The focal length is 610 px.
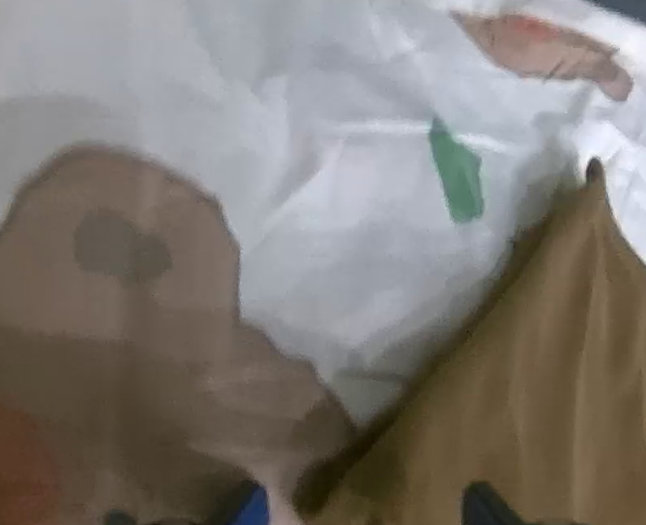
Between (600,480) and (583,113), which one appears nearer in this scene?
(600,480)

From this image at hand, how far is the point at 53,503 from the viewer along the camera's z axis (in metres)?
0.125

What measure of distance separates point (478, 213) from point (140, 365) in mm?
190

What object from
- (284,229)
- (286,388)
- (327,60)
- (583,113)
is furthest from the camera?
(583,113)

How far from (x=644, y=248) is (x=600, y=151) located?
78mm

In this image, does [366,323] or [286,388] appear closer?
[286,388]

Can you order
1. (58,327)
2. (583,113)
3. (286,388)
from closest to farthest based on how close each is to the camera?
(58,327), (286,388), (583,113)

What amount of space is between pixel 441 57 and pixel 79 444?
1.009ft

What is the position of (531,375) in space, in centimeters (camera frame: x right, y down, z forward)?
(9.2, 4.9, 25.0)

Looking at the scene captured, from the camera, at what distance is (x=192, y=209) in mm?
188

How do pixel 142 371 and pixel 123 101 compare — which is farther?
pixel 123 101

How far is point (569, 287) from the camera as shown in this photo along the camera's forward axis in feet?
0.974

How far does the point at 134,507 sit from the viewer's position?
0.138 meters

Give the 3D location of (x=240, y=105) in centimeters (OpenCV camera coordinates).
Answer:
(-3.2, -6.0, 22.1)

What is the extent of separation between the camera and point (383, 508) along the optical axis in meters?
0.176

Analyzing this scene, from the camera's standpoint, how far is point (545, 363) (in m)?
0.265

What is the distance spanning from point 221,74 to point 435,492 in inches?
6.78

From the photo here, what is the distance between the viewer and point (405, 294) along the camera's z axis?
234mm

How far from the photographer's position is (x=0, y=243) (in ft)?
0.466

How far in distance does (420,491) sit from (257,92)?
0.161 meters

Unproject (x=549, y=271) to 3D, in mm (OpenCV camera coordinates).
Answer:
(112, 3, 281)

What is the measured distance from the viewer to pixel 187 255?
18.0 centimetres

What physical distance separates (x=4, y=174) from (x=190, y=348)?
0.244 feet
